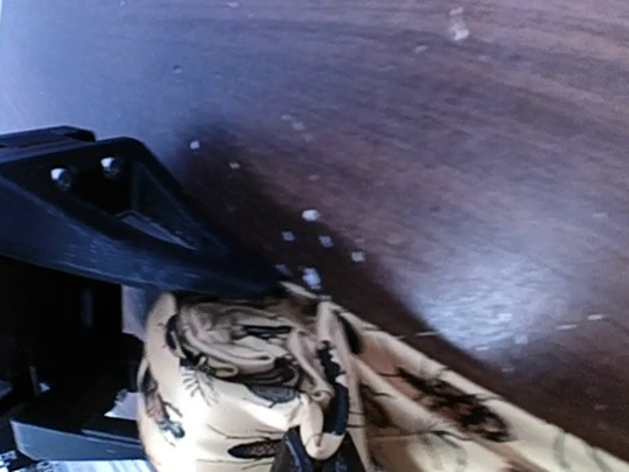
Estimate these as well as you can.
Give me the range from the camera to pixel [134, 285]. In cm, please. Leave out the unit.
10.6
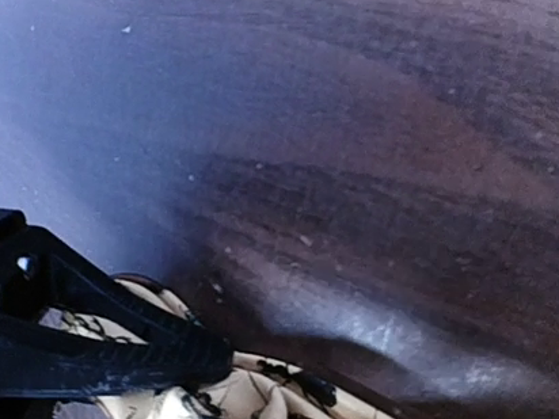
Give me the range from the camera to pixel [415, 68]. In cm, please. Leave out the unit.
7.4
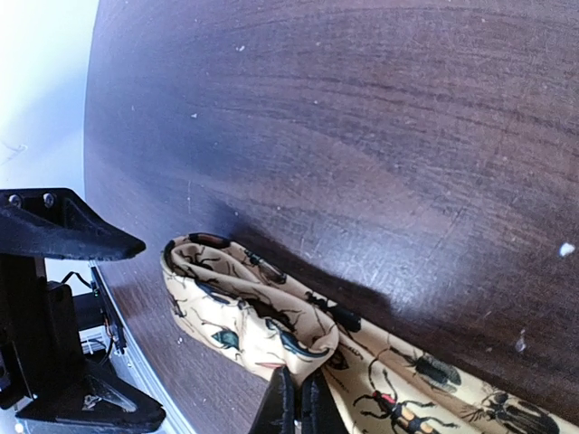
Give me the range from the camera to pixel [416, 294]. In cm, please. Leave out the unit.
7.7
